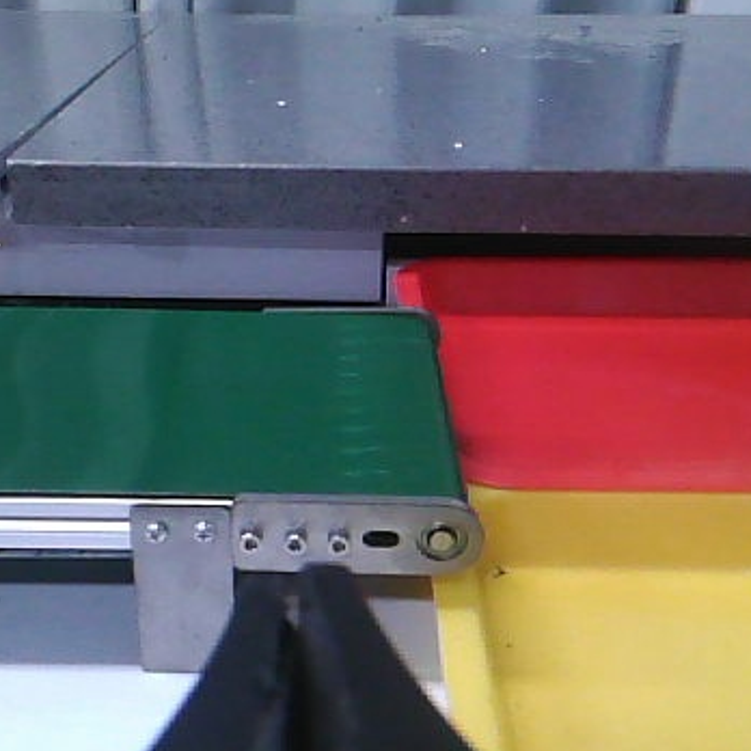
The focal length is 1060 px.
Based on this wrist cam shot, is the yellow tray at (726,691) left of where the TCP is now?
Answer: nope
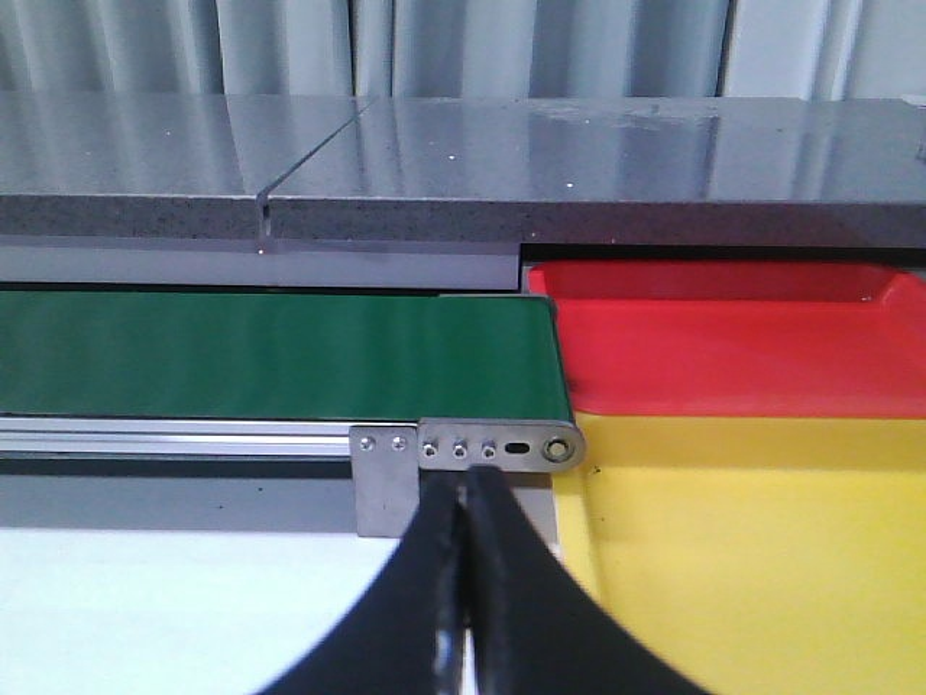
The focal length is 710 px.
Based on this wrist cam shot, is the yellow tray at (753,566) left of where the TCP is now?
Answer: nope
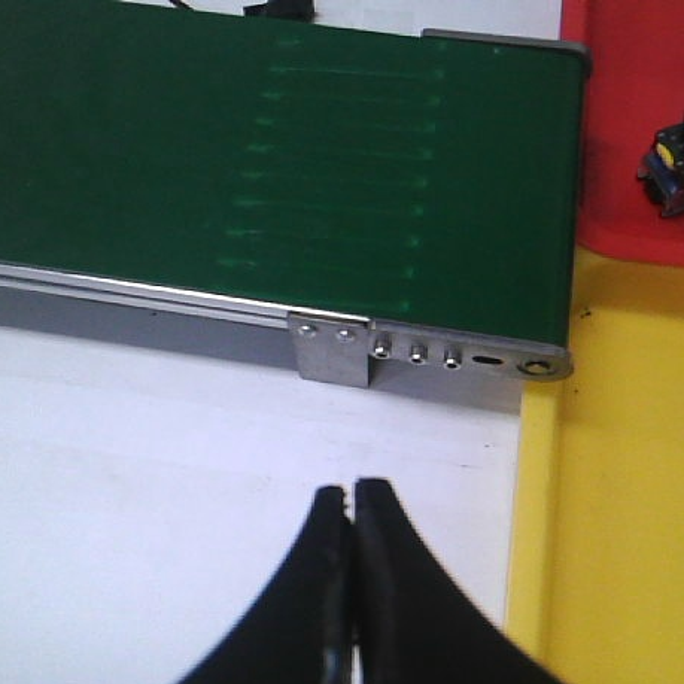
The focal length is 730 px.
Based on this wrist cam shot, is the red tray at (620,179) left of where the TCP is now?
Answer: nope
